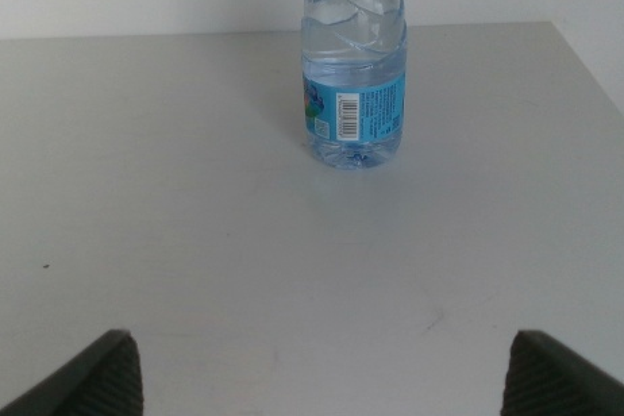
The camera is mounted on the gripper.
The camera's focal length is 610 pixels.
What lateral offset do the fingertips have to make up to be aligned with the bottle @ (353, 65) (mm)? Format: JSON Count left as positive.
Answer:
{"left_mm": -30}
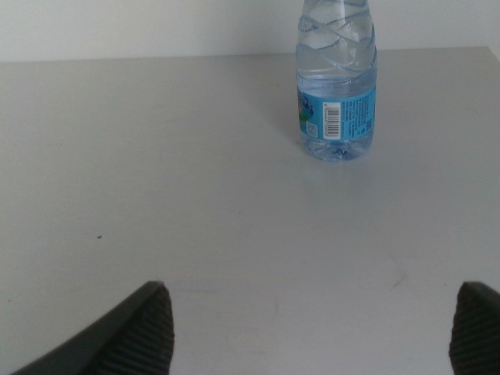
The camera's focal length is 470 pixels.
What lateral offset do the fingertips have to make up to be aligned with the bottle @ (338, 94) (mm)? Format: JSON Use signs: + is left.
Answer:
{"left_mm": -33}
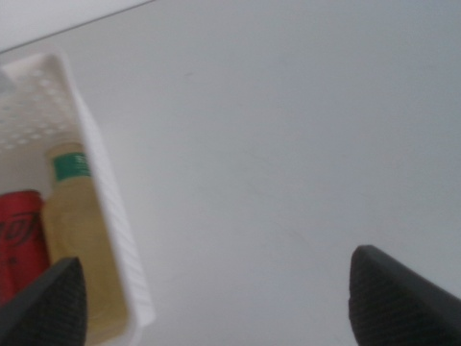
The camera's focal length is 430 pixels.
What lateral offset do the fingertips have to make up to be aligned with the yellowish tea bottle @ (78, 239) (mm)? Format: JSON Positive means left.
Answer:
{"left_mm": 116}
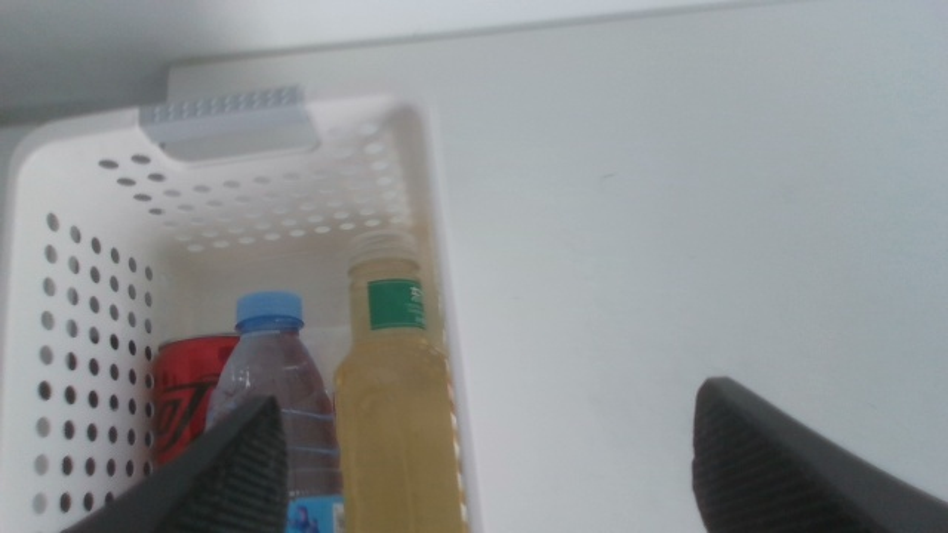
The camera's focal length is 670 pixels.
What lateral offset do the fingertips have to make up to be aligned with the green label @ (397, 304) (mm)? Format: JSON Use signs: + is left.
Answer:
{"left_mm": 44}
